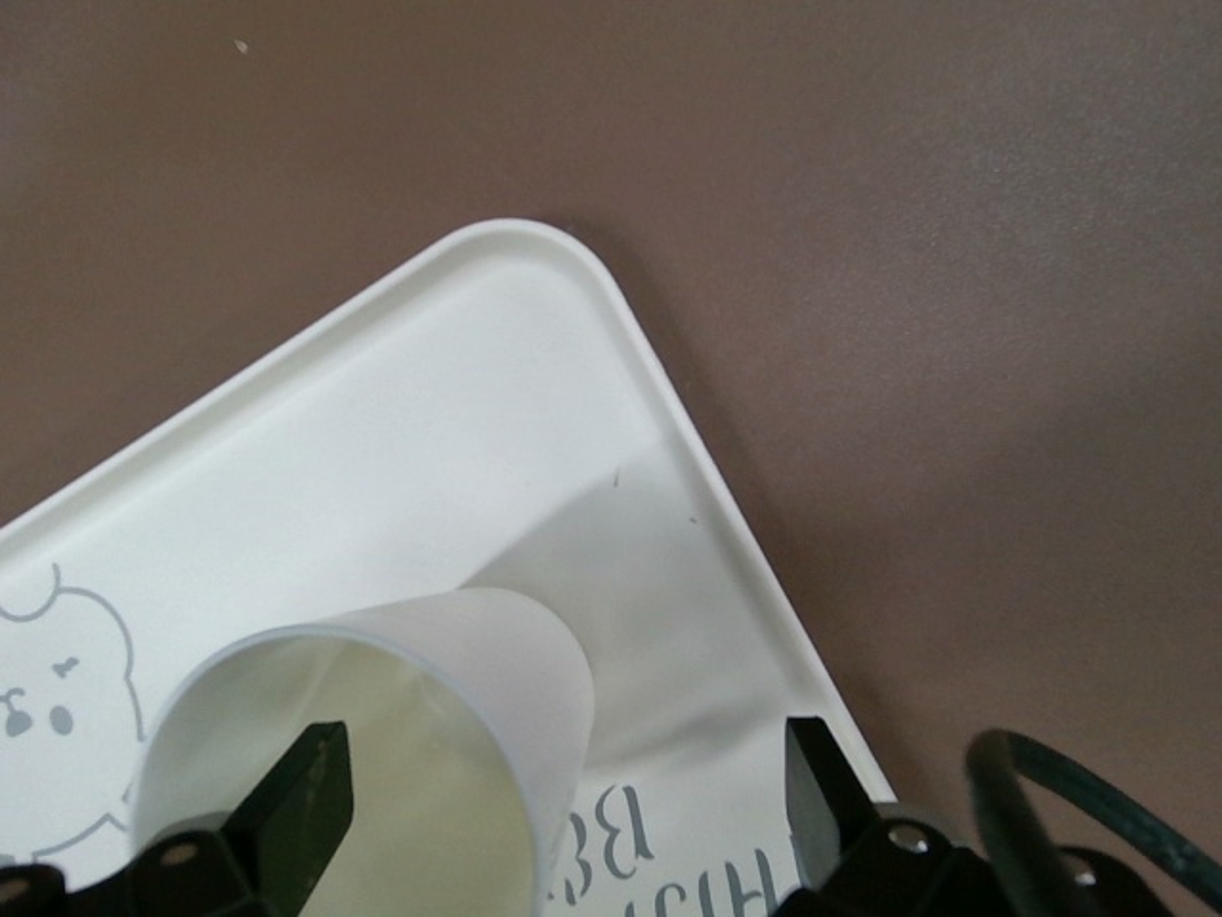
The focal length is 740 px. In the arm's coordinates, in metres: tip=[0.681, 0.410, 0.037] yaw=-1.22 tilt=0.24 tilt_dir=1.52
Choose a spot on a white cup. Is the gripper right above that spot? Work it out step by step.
White cup: pixel (461, 688)
Where the gripper would land: (566, 730)
Gap right in the image ≈ -0.009 m
Gap up in the image ≈ 0.020 m
Image right, in the arm's axes = (cos(yaw), sin(yaw)) = (cos(-1.22), sin(-1.22)) = (0.344, -0.939)
Image up, in the arm's axes = (-sin(yaw), cos(yaw)) = (0.939, 0.344)
Move = gap right · image right + gap up · image up = -0.009 · (0.344, -0.939) + 0.020 · (0.939, 0.344) = (0.016, 0.015) m
Goal = tip + move = (0.681, 0.410) + (0.016, 0.015) = (0.697, 0.425) m
Length of the move = √(0.016² + 0.015²) = 0.022 m
Lined up (within 0.02 m)? 0.022 ≥ 0.02, so no
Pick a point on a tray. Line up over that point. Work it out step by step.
Tray: pixel (478, 425)
Where the gripper would land: (566, 730)
Gap right in the image ≈ -0.033 m
Gap up in the image ≈ 0.069 m
Image right, in the arm's axes = (cos(yaw), sin(yaw)) = (cos(-1.22), sin(-1.22)) = (0.344, -0.939)
Image up, in the arm's axes = (-sin(yaw), cos(yaw)) = (0.939, 0.344)
Move = gap right · image right + gap up · image up = -0.033 · (0.344, -0.939) + 0.069 · (0.939, 0.344) = (0.053, 0.055) m
Goal = tip + move = (0.681, 0.410) + (0.053, 0.055) = (0.734, 0.465) m
Length of the move = √(0.053² + 0.055²) = 0.076 m
Lined up already (within 0.02 m)? 0.076 ≥ 0.02, so no
